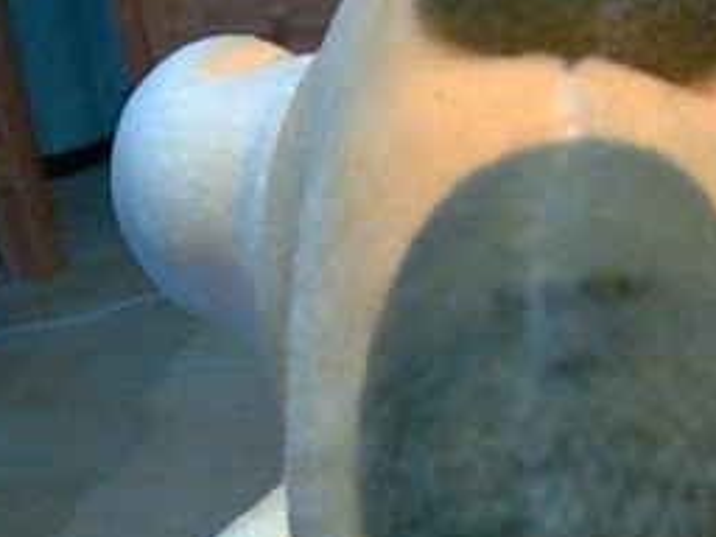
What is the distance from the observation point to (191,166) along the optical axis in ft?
0.49

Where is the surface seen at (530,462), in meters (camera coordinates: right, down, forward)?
(0.008, 0.009, 0.051)

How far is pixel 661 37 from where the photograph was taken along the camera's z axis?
2.58 inches

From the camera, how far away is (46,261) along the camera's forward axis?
4.803 ft

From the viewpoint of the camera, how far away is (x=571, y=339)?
0.05 meters

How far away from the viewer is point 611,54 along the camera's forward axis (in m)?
0.07

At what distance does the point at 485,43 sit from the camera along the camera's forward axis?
69mm

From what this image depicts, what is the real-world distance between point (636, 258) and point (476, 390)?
1.1cm

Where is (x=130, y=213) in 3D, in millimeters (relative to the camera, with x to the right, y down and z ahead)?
(-31, -8, 161)

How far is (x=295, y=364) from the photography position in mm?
73

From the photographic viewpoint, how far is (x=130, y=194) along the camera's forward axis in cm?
16.0

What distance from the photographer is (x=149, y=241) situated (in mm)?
157

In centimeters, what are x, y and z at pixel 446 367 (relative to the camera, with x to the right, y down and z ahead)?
(0.4, 0.5, 5.5)
